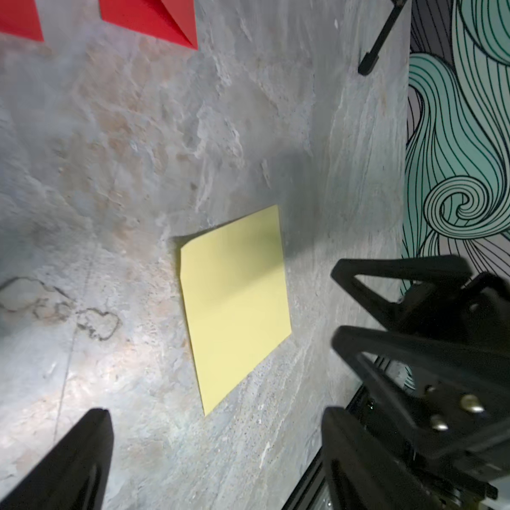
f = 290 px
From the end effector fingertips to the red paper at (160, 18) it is 186 millimeters.
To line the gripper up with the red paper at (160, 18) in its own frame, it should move 30 millimeters left and 128 millimeters up.
